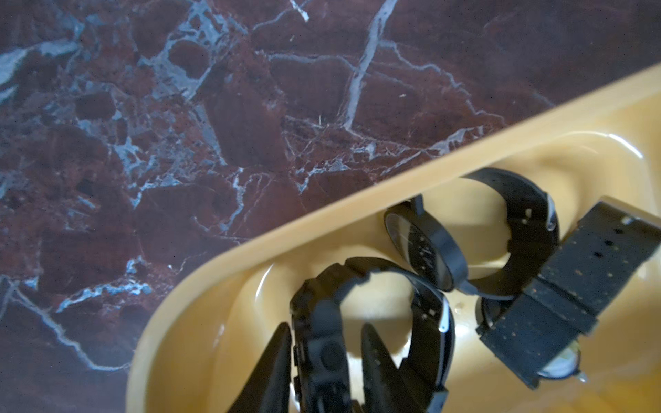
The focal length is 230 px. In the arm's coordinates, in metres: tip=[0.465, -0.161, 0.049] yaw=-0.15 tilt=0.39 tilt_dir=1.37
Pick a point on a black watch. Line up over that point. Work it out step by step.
Black watch: at (425, 244)
Where the gripper would land: (329, 336)
Error right in the picture ≈ 0.038 m
Error up in the picture ≈ 0.036 m
Picture right, in the arm's axes = (cos(yaw), sin(yaw)) = (cos(-0.15), sin(-0.15)) = (0.989, -0.149)
Picture up, in the arm's axes = (-sin(yaw), cos(yaw)) = (0.149, 0.989)
Move = error right * picture right + error up * picture up = 0.038 * (0.989, -0.149) + 0.036 * (0.149, 0.989) = (0.043, 0.030) m
Goal = tip + move = (0.465, -0.161) + (0.043, 0.030) = (0.508, -0.131) m
Distance to move = sqrt(0.043^2 + 0.030^2) = 0.052 m
Already lined up (within 0.02 m)? 0.052 >= 0.02, so no
